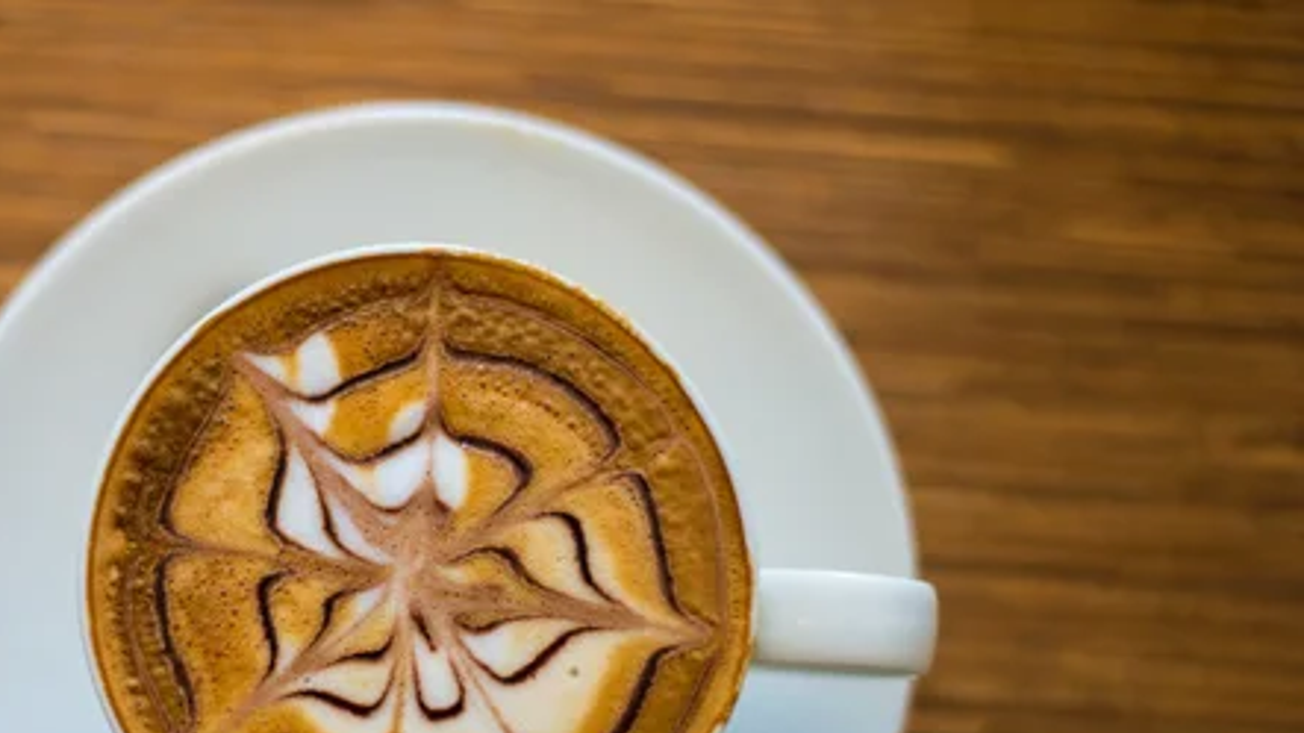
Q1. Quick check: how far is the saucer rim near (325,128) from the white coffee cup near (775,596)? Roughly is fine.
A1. 4 in

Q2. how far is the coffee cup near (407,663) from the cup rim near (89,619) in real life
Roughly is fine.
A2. 2 in

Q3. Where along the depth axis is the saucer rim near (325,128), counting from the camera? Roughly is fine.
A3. 15 in

